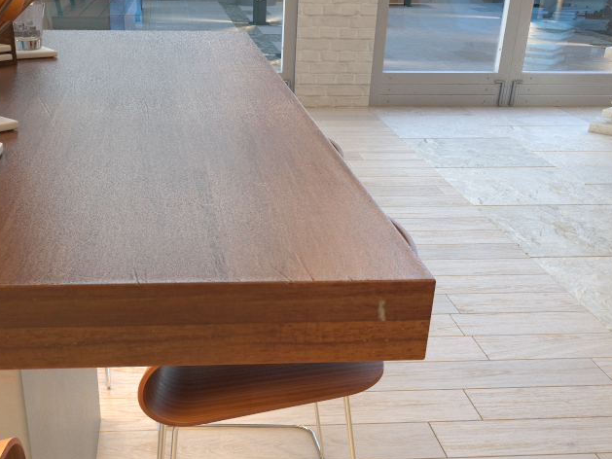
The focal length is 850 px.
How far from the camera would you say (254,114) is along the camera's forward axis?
1.30 metres

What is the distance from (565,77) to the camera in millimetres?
6632

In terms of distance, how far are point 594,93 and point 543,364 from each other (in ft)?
14.8

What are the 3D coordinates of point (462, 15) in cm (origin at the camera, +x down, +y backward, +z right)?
(-143, -644, 106)

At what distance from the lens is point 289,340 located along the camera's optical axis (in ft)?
2.29

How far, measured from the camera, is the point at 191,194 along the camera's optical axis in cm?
90

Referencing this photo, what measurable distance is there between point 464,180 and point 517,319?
1780 millimetres

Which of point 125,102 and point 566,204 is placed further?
point 566,204

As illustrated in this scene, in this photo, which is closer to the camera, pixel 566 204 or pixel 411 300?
pixel 411 300

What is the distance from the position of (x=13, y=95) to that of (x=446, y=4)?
5.37 meters

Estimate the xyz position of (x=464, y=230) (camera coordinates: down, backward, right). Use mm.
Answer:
(17, -3841, 685)

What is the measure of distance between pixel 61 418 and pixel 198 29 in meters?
5.07

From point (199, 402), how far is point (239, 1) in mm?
5307

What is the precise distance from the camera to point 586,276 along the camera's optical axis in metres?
3.37

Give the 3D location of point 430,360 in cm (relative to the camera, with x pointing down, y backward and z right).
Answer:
(40, -262, 38)

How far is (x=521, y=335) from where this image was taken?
2.83 meters

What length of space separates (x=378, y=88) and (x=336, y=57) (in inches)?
15.4

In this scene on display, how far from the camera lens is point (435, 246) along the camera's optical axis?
3630 mm

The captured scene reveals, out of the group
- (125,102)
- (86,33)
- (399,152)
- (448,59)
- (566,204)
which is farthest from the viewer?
(448,59)

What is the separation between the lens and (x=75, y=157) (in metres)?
1.03

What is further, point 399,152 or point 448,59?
point 448,59

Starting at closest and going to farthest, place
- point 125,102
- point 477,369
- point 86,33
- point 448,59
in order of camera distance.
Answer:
point 125,102, point 86,33, point 477,369, point 448,59

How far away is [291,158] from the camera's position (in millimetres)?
1059
